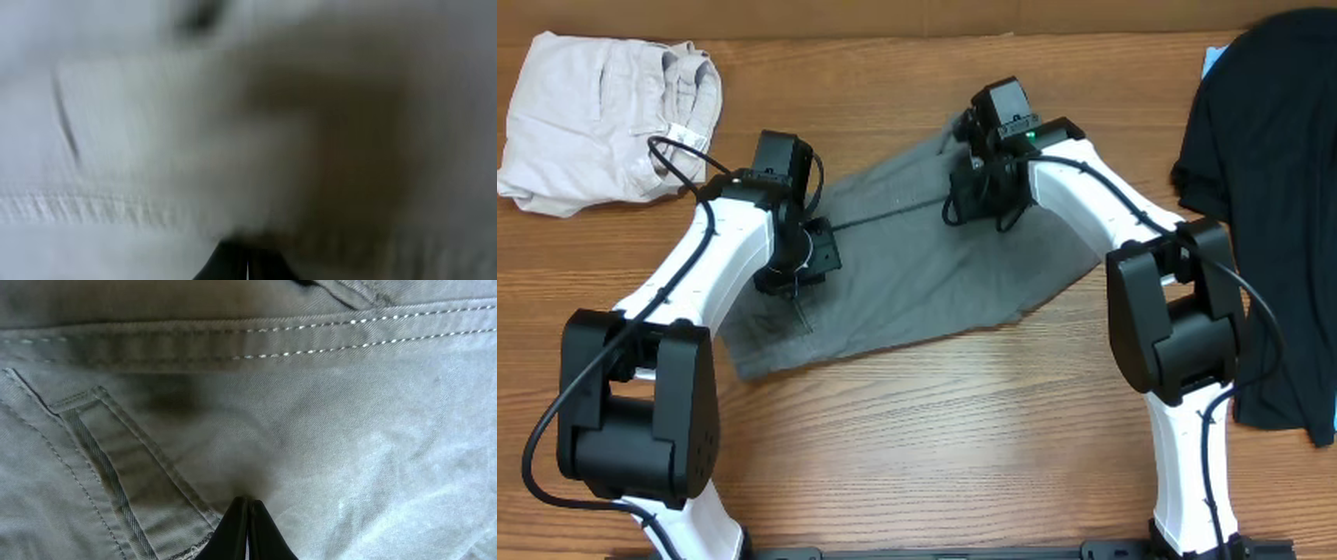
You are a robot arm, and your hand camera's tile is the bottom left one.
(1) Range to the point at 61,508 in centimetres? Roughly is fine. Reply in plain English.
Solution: The depth at the point at 61,508 is 9 centimeters.
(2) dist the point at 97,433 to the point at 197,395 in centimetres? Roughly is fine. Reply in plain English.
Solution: The segment joining the point at 97,433 and the point at 197,395 has a length of 4 centimeters.
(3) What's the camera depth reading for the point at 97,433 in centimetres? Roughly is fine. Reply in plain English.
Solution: In camera coordinates, the point at 97,433 has a depth of 9 centimeters.
